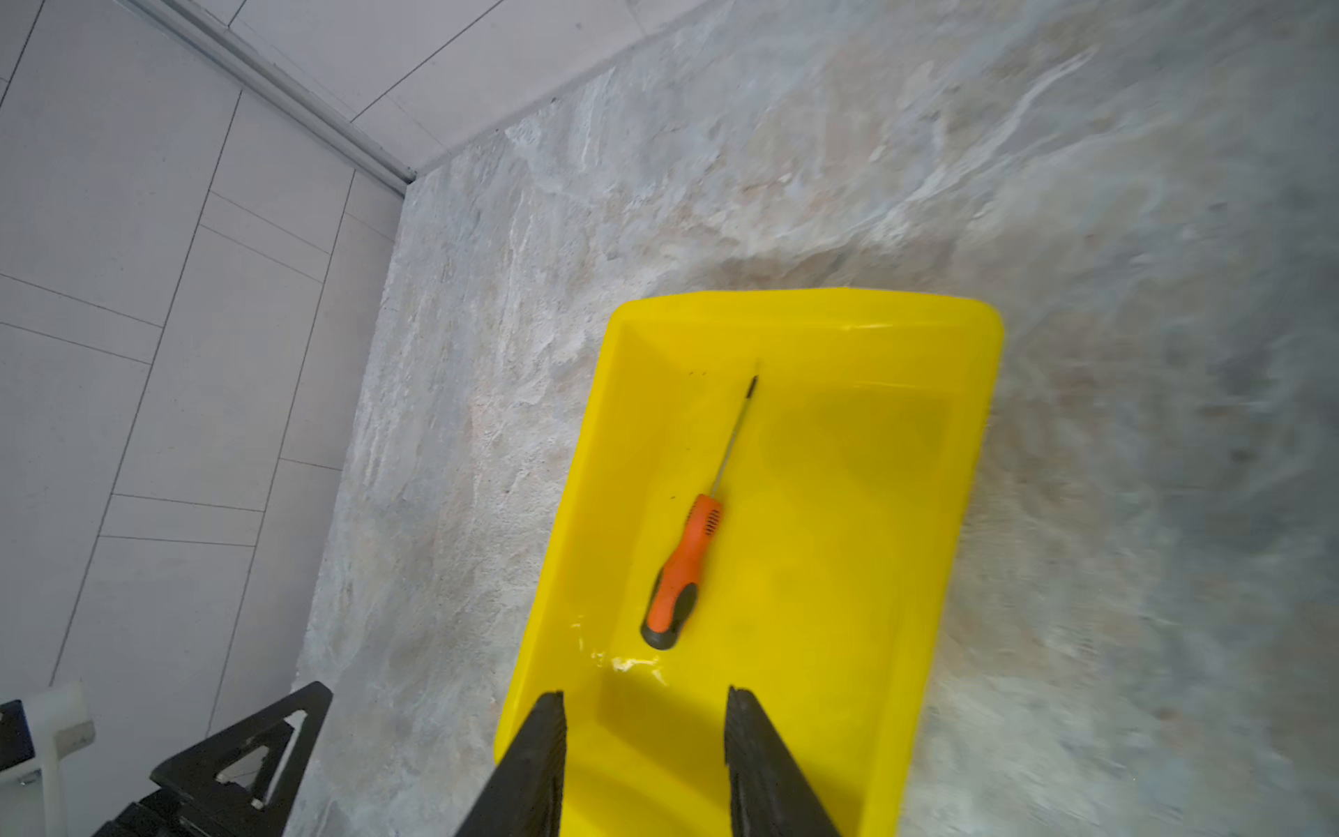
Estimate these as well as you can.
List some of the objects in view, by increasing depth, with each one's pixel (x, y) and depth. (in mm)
yellow plastic tray: [844, 491], 246 mm
orange black screwdriver: [674, 597], 256 mm

